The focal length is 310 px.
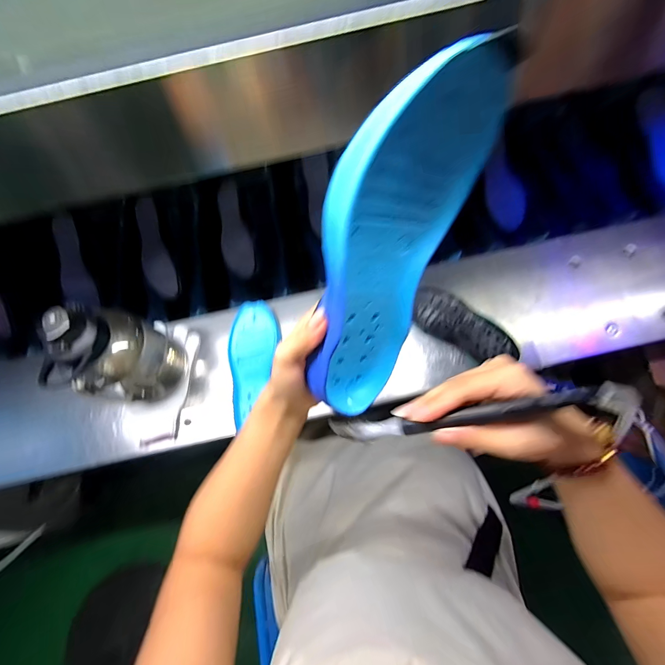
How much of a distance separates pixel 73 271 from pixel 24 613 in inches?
38.42

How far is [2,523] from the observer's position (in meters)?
0.768

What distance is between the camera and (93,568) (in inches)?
40.44

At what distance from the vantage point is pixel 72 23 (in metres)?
0.385

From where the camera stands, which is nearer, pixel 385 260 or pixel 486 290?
pixel 385 260

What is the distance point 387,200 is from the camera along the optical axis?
20.2 centimetres

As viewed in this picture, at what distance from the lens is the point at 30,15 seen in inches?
14.11

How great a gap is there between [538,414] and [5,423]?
2.919 ft

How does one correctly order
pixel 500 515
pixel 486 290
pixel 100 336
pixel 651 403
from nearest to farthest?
pixel 100 336, pixel 500 515, pixel 486 290, pixel 651 403

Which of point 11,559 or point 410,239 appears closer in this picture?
point 410,239

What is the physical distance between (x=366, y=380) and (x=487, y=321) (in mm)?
351

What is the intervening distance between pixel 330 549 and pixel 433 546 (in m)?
0.134

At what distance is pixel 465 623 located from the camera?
21.2 cm

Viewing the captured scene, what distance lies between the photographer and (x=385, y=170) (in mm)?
186

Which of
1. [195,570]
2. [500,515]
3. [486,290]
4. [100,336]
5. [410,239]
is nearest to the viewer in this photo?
[410,239]

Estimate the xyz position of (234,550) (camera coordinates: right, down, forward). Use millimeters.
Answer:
(-92, 204, 288)

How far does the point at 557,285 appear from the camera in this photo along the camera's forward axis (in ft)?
1.895

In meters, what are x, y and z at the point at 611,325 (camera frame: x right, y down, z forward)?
(0.497, -0.012, 0.553)

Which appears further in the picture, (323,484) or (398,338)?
(323,484)

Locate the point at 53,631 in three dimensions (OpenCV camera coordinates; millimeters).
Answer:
(-823, 881, 913)

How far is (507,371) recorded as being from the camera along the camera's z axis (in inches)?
8.49

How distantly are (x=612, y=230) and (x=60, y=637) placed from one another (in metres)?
1.781

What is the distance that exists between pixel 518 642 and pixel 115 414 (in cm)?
63.0
